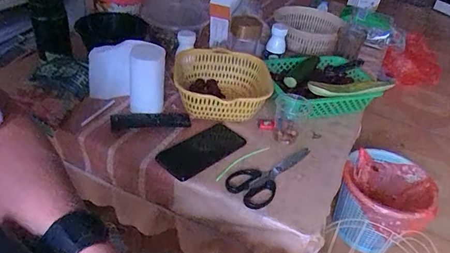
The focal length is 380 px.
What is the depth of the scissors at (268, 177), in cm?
66.9
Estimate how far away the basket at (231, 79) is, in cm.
80.2
